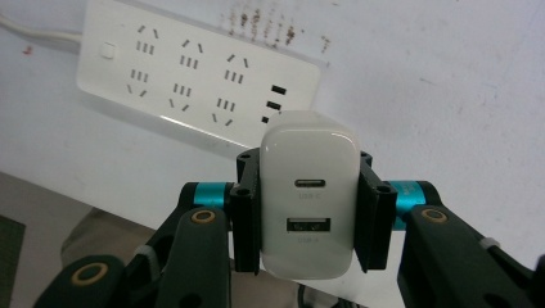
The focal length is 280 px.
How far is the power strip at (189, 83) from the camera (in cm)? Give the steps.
Actual size ≈ 8.4 cm
Endpoints: (177, 123), (206, 32)
Apparent size = √((206 - 177)² + (123 - 32)²) = 96 px
Distance from the camera = focal length · actual size / apparent size = 280 · 8.4 / 96 = 24.5 cm
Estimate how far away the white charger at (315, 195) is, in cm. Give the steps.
Actual size ≈ 2.9 cm
Endpoints: (262, 195), (356, 195)
Apparent size = 356 - 262 = 94 px
Distance from the camera = focal length · actual size / apparent size = 280 · 2.9 / 94 = 8.6 cm
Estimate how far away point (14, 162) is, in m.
0.319
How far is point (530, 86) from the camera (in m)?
0.237
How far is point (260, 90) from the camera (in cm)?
23.9
